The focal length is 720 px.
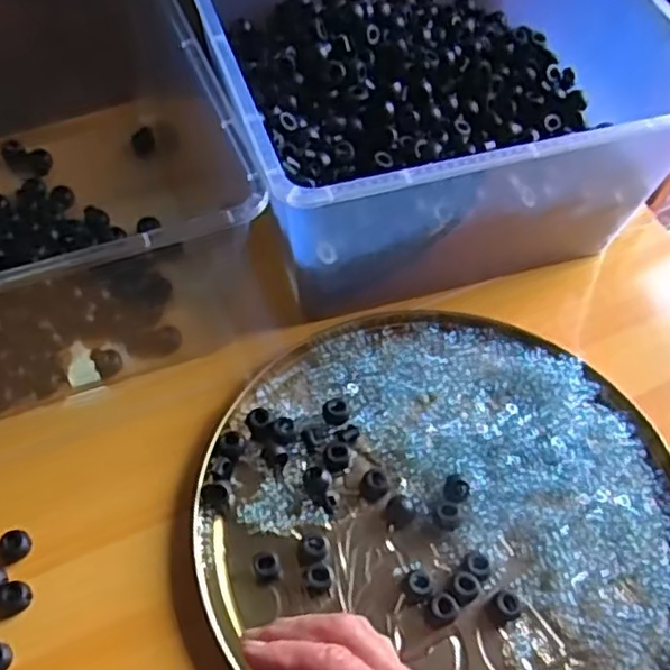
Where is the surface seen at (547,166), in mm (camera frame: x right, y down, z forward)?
(138, -108, 491)

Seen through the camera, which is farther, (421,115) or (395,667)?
(421,115)

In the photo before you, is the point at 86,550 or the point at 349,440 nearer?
the point at 86,550

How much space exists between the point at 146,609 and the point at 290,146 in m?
0.318

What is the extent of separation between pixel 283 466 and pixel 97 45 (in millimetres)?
605

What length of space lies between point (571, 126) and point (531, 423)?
24.2 centimetres

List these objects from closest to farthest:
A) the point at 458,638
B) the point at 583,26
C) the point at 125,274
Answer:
the point at 458,638, the point at 125,274, the point at 583,26

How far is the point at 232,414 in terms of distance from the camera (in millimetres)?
464

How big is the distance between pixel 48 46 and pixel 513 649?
2.526 feet

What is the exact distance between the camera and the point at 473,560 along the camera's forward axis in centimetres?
41.3

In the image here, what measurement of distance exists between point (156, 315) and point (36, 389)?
0.094 m

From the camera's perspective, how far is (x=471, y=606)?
40.6 centimetres

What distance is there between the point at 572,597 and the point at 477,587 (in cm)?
5.7

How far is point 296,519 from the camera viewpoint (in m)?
0.429

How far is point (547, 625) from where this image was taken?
0.403 meters

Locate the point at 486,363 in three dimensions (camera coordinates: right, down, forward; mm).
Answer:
(102, 21, 494)

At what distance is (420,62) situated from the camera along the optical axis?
0.561m

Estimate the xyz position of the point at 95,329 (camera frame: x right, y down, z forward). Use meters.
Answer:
(-0.163, -0.002, 0.492)

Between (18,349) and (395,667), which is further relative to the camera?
(18,349)

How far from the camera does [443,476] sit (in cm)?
44.7

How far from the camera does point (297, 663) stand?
309 mm

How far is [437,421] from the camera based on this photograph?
466 mm

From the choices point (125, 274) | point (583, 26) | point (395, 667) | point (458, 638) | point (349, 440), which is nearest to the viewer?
point (395, 667)
